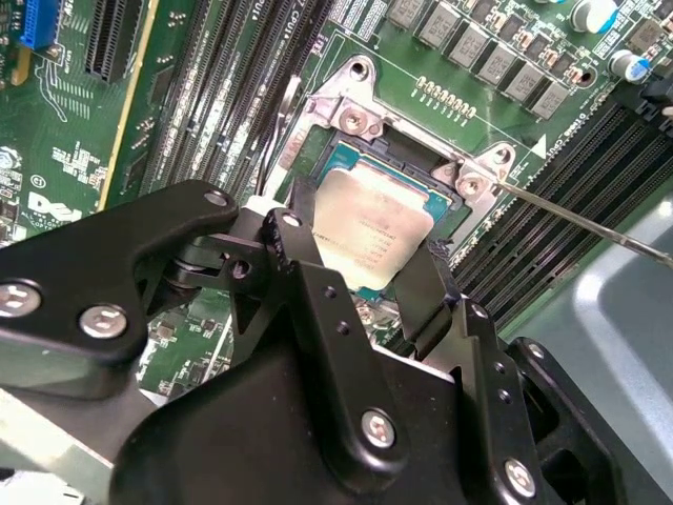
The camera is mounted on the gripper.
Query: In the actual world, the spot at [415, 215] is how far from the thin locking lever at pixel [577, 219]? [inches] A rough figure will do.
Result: Around 2 inches.
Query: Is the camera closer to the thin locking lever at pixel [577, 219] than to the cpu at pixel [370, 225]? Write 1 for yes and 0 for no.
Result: 1
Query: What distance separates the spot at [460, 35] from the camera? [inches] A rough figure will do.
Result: The spot at [460, 35] sits about 5 inches away.
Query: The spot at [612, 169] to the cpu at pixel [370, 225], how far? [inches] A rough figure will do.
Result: Just about 3 inches.
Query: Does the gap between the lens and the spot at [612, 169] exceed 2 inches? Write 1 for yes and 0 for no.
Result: 1
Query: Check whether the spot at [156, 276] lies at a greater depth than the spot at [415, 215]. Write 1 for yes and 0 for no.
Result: 0
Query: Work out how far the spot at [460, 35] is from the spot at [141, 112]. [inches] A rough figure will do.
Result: I get 4 inches.
